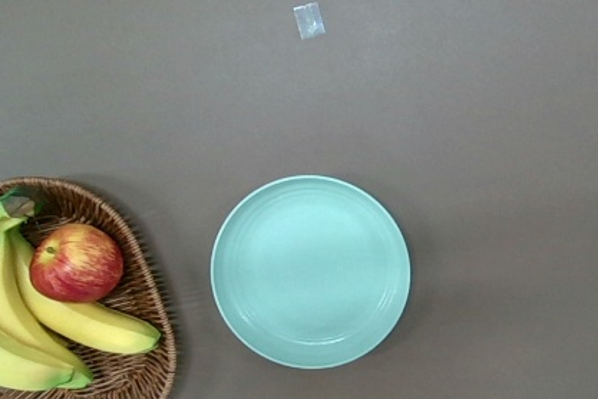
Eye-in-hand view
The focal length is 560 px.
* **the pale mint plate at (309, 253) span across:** 20 cm
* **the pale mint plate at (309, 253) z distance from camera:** 57 cm
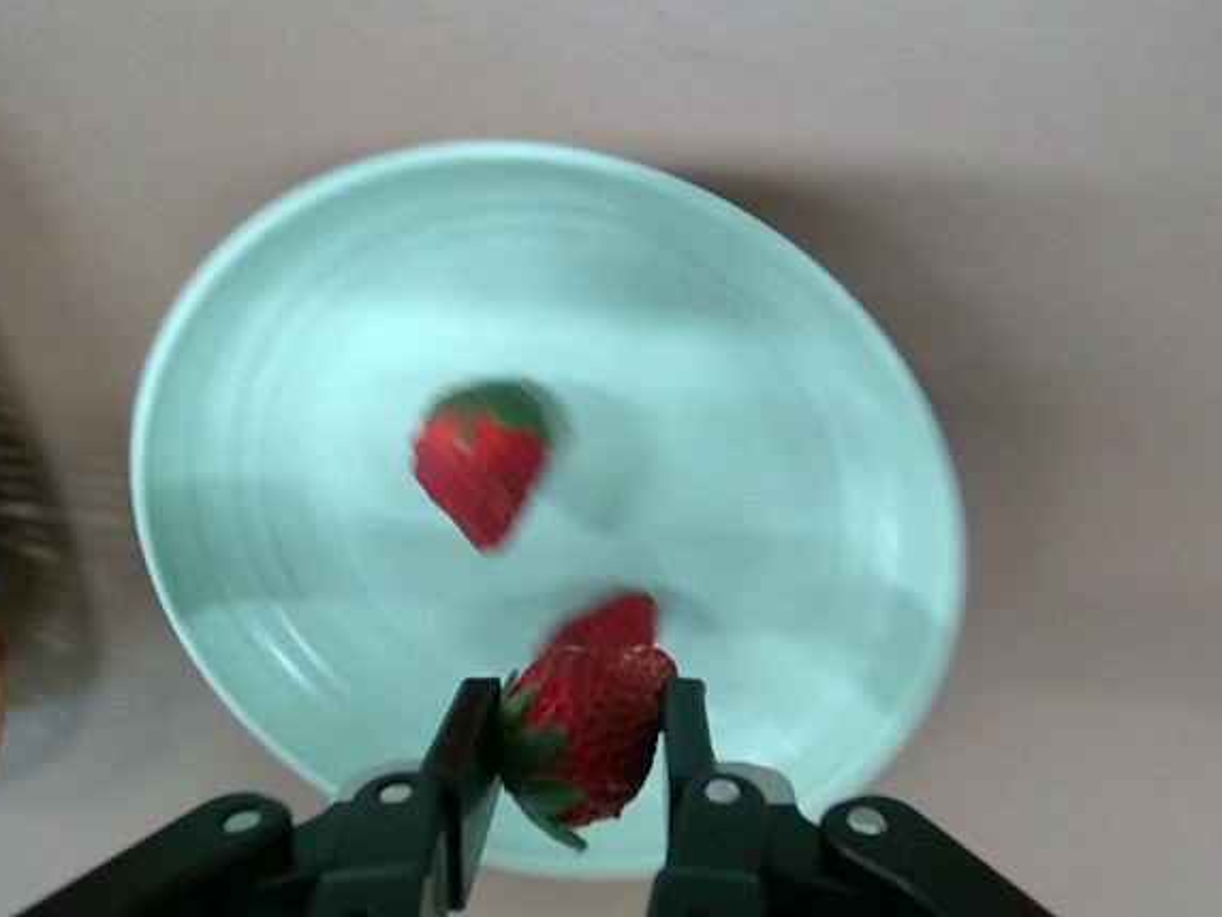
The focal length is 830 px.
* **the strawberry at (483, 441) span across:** 3 cm
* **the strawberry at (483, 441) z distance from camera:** 18 cm
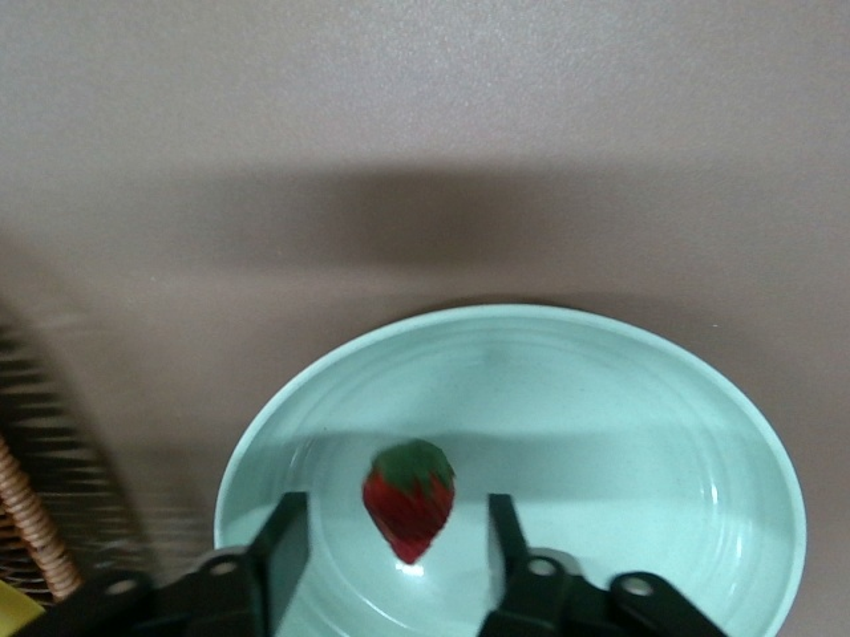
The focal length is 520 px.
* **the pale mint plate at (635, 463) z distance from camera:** 18 cm
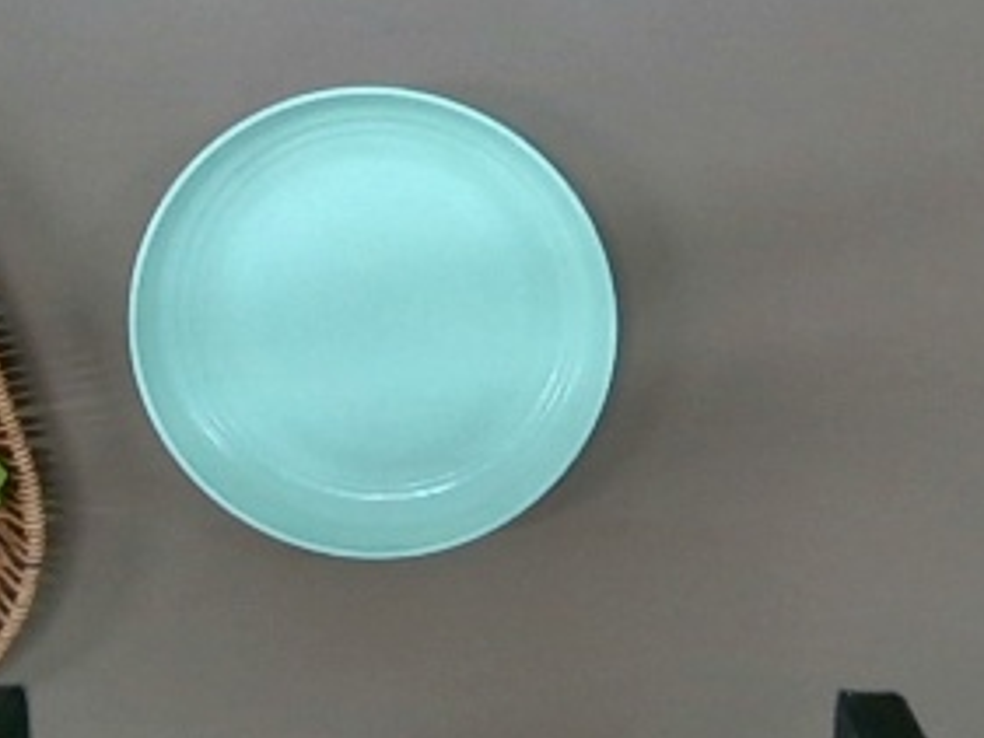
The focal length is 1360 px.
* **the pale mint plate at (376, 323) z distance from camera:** 57 cm
